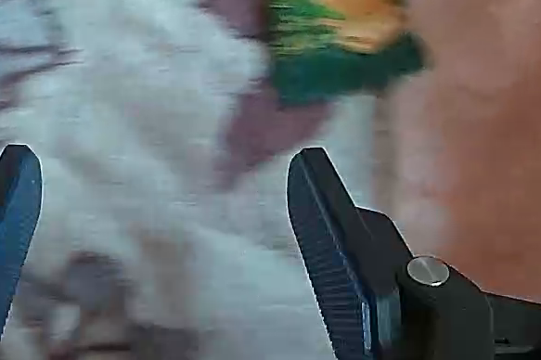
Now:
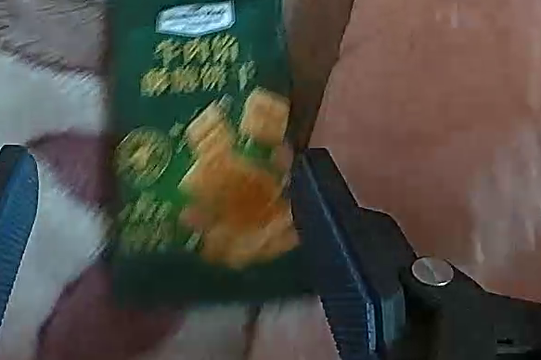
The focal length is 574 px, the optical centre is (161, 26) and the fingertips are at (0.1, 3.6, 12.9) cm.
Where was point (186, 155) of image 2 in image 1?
out of view
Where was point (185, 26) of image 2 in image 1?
out of view
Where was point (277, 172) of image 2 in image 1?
out of view
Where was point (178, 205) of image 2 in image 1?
[317, 15]
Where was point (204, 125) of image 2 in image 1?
out of view
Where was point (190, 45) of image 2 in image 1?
out of view
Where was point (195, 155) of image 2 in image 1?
out of view
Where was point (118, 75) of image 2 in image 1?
out of view
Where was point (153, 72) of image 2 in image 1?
out of view
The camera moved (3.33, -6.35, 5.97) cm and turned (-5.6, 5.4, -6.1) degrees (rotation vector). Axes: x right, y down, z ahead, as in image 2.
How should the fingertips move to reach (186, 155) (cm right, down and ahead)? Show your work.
Match in image 1: out of view, so can't triangulate
Depth by eye ≈ 14.4 cm
Right of the camera = (x − centre x) × depth / focal length = (186 − 161) × 14.4 / 574 = 0.6 cm
Down from the camera = (y − centre y) × depth / focal length = (155 − 26) × 14.4 / 574 = 3.2 cm
From the fingertips = (right, down, depth) − fingertips = (0.6, 3.2, 14.4) − (0.1, 3.6, 12.9) = (0.5, -0.4, 1.5) cm
Between the fingers? no
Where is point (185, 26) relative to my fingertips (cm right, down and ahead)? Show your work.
Match in image 1: out of view, so can't triangulate
Depth by eye ≈ 16.0 cm
Right of the camera = (x − centre x) × depth / focal length = (185 − 161) × 16.0 / 574 = 0.7 cm
Down from the camera = (y − centre y) × depth / focal length = (26 − 26) × 16.0 / 574 = 0.0 cm
From the fingertips = (right, down, depth) − fingertips = (0.7, 0.0, 16.0) − (0.1, 3.6, 12.9) = (0.6, -3.6, 3.1) cm
Between the fingers? no
